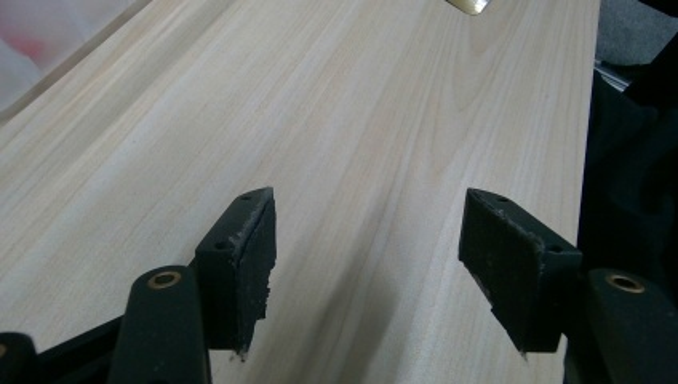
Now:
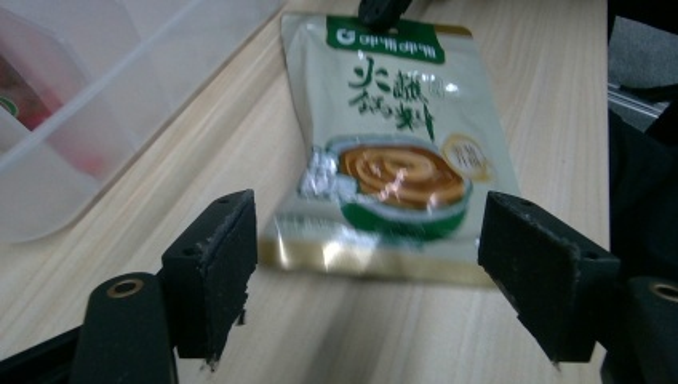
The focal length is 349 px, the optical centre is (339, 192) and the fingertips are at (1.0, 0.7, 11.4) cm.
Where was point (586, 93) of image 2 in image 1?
[576, 33]
